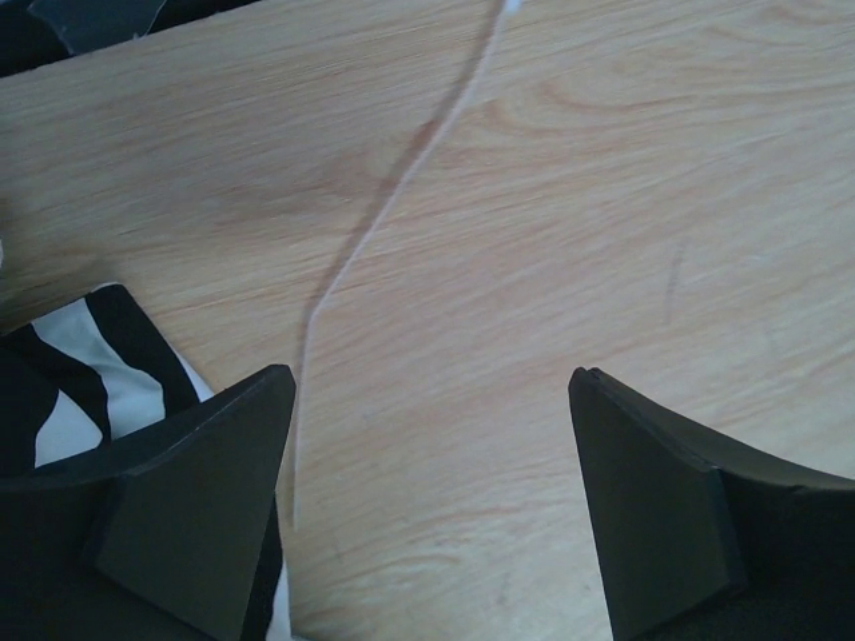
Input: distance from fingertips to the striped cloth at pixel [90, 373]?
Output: I'd put it at 125mm.
